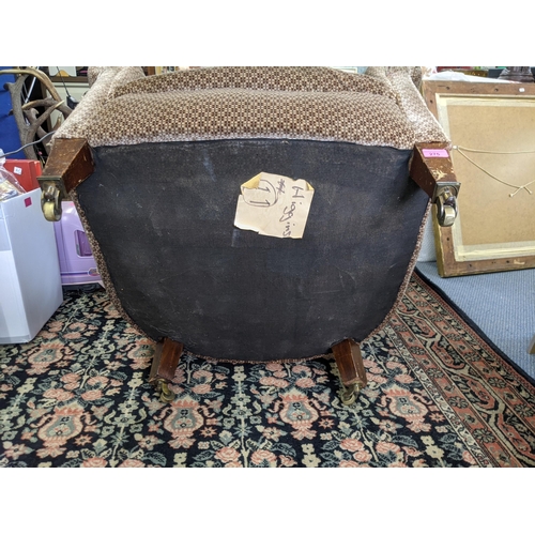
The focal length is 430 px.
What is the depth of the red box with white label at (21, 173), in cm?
156.0
